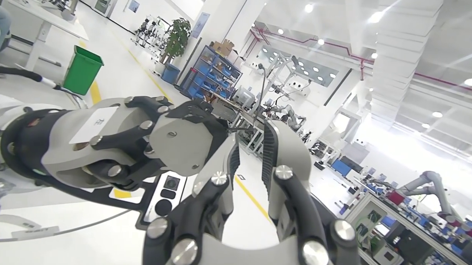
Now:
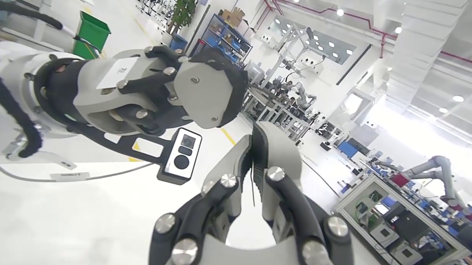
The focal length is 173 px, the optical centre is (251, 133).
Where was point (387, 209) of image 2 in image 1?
[387, 229]
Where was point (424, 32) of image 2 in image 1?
[397, 57]
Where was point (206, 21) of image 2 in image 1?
[198, 51]
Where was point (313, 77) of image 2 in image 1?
[301, 99]
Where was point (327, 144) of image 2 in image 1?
[321, 164]
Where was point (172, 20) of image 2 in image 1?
[165, 51]
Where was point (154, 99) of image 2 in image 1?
[130, 152]
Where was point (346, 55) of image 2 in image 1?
[331, 79]
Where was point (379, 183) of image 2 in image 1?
[376, 202]
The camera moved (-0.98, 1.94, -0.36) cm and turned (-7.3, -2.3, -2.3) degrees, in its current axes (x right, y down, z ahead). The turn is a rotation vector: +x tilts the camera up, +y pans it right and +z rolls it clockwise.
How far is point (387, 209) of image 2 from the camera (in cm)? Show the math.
In image 1: (387, 229)
Lens distortion: small
Corrected for the turn = (387, 229) rotated by (7.3, 2.3, 2.3) degrees = (386, 210)
Disparity in x = 386 - 387 = -1 px, too small to triangulate
Estimated depth ≈ 269.5 cm
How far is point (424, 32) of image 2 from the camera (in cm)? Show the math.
In image 1: (397, 57)
Lens distortion: small
Corrected for the turn = (397, 57) rotated by (7.3, 2.3, 2.3) degrees = (424, 32)
Disparity in x = 424 - 424 = 0 px, too small to triangulate
Estimated depth ≈ 368.8 cm
